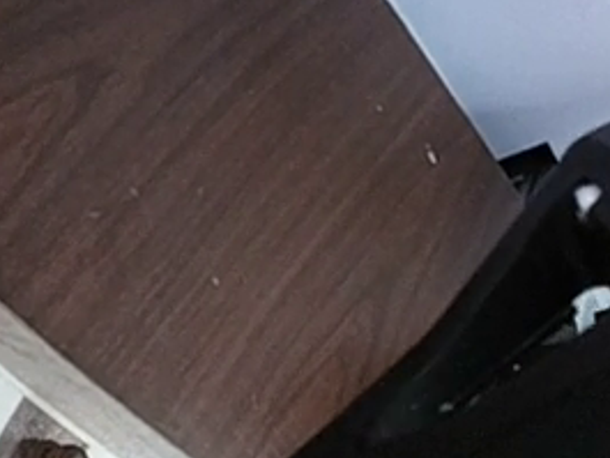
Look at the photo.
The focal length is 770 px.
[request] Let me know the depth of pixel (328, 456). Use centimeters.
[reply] Estimated at 10.5 cm.
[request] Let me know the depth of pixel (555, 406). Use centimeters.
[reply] Estimated at 8.3 cm.
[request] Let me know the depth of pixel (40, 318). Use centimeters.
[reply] Estimated at 28.7 cm.
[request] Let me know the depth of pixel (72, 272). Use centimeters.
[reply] Estimated at 30.3 cm.
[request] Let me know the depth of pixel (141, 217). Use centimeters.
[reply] Estimated at 33.5 cm.
